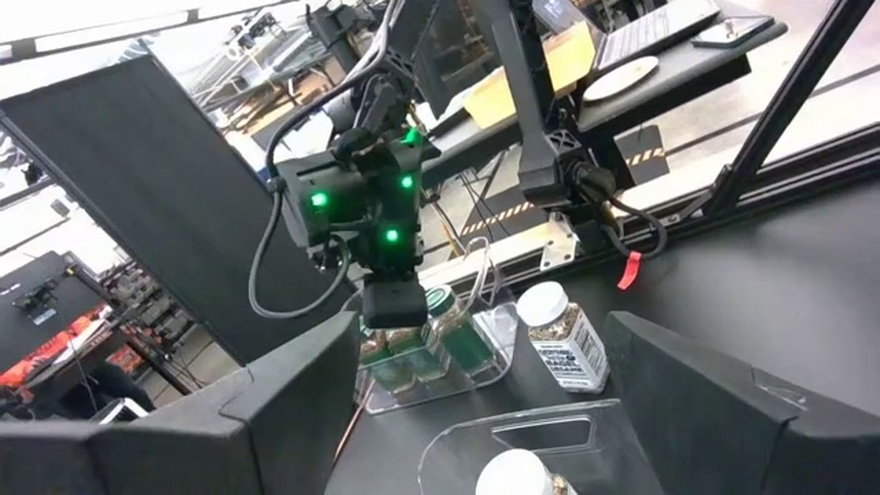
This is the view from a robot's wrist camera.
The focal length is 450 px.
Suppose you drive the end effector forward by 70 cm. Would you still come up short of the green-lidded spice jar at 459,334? no
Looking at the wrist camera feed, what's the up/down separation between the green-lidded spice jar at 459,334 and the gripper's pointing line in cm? 20.5 cm down
